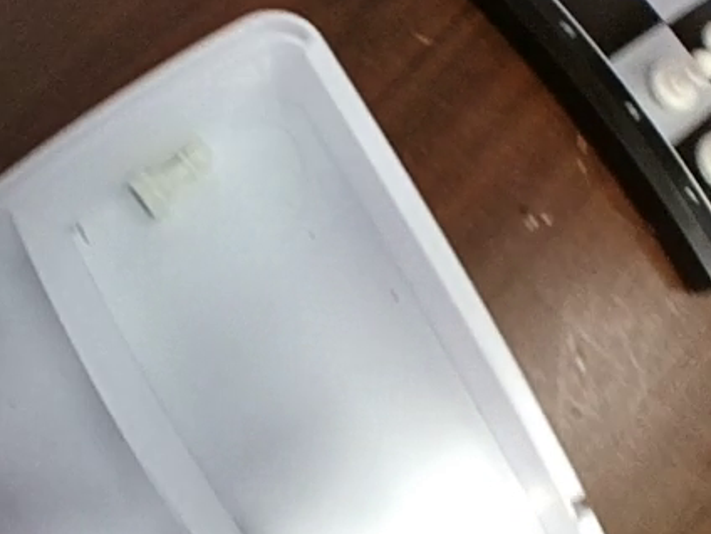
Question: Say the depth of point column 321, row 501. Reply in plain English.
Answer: The z-distance from the camera to point column 321, row 501 is 149 mm.

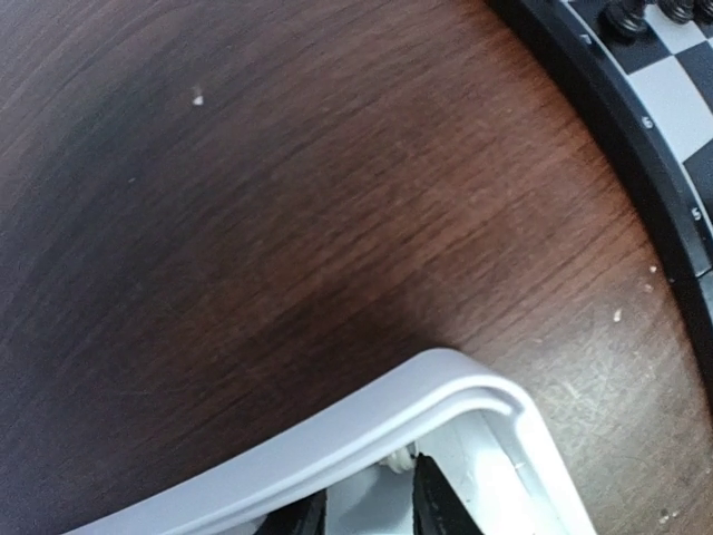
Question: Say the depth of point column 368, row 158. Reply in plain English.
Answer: The z-distance from the camera to point column 368, row 158 is 104 mm.

